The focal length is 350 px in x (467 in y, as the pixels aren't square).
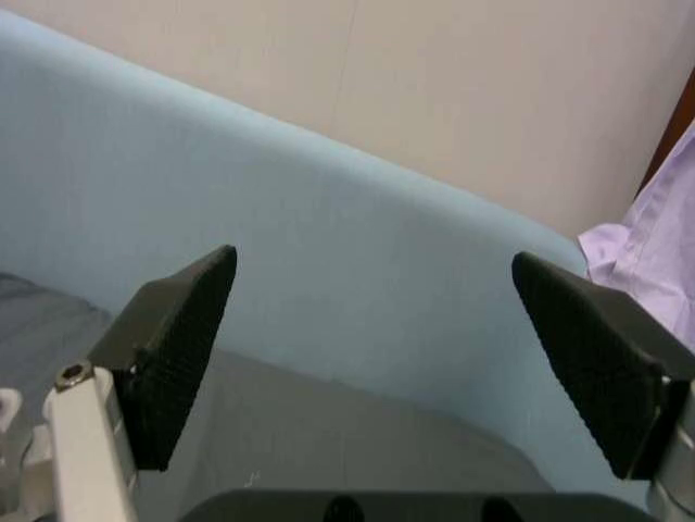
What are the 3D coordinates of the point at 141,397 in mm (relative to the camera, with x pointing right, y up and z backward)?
(-42, -21, -73)

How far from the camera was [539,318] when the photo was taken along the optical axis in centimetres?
10.9

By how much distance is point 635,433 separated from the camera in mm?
76

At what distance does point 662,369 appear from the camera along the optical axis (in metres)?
0.071

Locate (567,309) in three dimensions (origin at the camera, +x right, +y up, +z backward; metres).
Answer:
(0.061, -0.010, -0.096)

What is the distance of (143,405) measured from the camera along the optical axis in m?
0.073

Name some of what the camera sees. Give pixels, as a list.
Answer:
- shirt (657, 233)

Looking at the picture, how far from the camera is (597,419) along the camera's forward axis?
3.43 inches

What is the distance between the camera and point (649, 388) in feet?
0.236

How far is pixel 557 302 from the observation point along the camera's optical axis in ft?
0.329

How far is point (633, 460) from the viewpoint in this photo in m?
0.077
